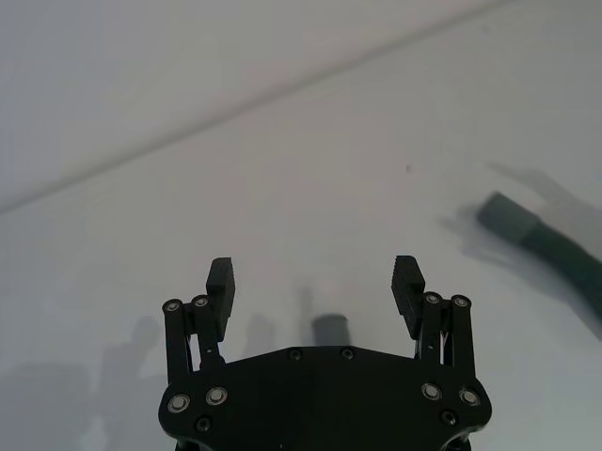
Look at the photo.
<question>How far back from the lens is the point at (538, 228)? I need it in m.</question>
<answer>0.308 metres</answer>
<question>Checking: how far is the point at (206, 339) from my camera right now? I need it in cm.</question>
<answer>13.2 centimetres</answer>
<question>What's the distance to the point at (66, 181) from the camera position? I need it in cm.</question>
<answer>33.5 centimetres</answer>
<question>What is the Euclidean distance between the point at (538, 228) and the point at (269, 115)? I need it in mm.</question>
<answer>271 millimetres</answer>
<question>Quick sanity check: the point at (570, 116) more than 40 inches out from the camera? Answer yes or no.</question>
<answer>no</answer>
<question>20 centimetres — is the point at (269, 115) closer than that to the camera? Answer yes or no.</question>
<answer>no</answer>
